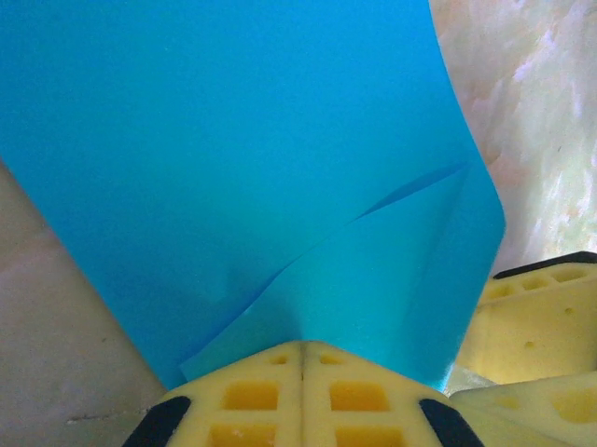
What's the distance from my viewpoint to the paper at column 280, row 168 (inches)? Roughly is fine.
3 inches
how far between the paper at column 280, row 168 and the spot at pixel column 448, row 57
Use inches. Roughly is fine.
3 inches
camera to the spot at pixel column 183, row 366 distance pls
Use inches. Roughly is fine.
3 inches
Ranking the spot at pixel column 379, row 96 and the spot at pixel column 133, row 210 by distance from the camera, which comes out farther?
the spot at pixel column 379, row 96
